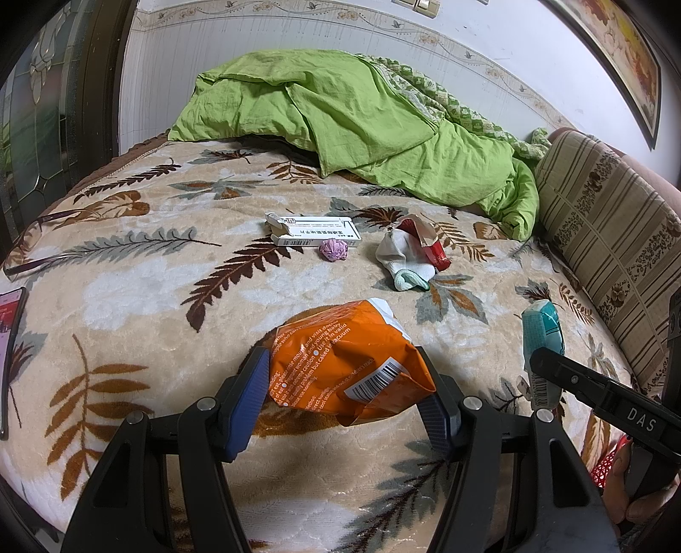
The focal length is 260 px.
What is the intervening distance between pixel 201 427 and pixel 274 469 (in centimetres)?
9.3

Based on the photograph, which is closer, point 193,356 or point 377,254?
point 193,356

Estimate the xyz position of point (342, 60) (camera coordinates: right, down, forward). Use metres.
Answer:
(0.009, -0.597, 0.512)

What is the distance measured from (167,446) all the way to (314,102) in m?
0.610

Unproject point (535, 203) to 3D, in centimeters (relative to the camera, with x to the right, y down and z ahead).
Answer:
(57.8, -23.5, 58.7)

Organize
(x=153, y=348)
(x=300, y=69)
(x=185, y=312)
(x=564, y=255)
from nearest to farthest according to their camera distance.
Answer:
(x=153, y=348), (x=185, y=312), (x=300, y=69), (x=564, y=255)

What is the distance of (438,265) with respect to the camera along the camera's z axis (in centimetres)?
32.1

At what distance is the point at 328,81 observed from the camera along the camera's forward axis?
463 millimetres

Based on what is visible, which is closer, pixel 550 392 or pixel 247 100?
pixel 550 392

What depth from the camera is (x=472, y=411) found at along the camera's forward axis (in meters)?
0.068

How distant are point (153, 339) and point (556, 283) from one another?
731mm

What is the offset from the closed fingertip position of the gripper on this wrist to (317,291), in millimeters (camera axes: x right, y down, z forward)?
(-21, -27, 128)

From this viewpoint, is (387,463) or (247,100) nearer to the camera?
(387,463)

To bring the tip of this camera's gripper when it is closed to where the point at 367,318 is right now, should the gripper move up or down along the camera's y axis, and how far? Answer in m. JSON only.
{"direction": "up", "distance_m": 0.020}

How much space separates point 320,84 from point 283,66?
113 mm

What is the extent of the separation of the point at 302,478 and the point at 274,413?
0.155ft

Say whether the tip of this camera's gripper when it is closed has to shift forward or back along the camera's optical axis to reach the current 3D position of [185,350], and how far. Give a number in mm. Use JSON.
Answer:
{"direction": "forward", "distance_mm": 34}

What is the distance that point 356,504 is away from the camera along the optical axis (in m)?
0.116

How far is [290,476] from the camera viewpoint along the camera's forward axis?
12.3 centimetres

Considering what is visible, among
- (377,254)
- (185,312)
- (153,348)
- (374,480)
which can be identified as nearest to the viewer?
(374,480)

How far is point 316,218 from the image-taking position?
34.4 centimetres

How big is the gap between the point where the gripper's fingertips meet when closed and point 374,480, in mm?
92

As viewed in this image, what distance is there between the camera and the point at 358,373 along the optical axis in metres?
0.095

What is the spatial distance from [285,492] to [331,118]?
0.612 metres

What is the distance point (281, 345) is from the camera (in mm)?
104

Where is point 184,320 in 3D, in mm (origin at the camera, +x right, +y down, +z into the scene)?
(-125, 30, 184)

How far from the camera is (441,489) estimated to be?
130mm
